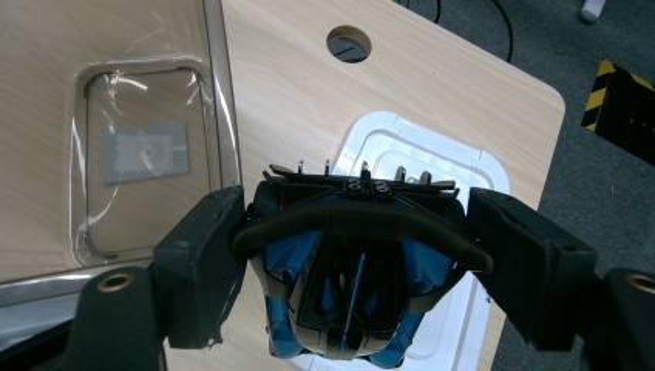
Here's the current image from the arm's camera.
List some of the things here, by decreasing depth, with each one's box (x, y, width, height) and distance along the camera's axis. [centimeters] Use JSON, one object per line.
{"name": "clear plastic tray", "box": [71, 59, 148, 205], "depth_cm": 29.6}
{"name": "gray rectangular card", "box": [102, 121, 86, 63], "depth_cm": 29.4}
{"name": "white plastic tray", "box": [292, 111, 218, 260], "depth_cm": 28.0}

